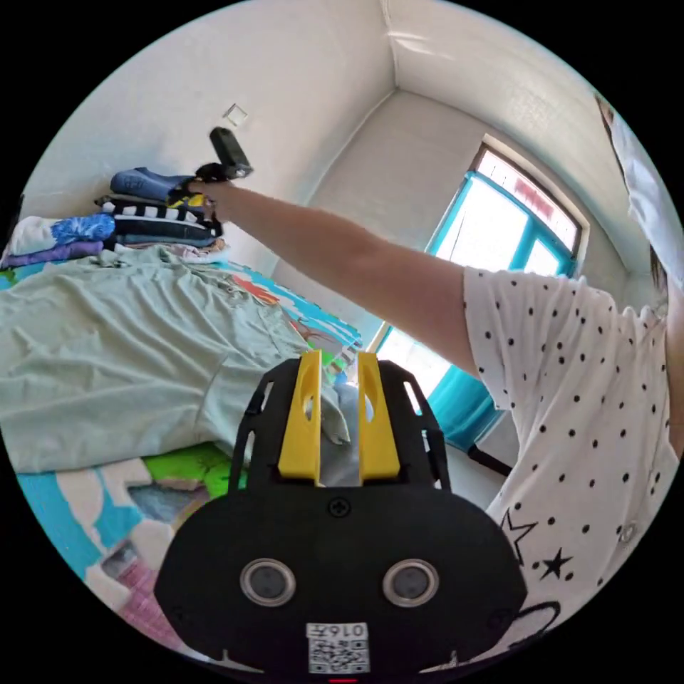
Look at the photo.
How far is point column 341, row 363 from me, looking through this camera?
The camera is 575 millimeters from point column 341, row 363.
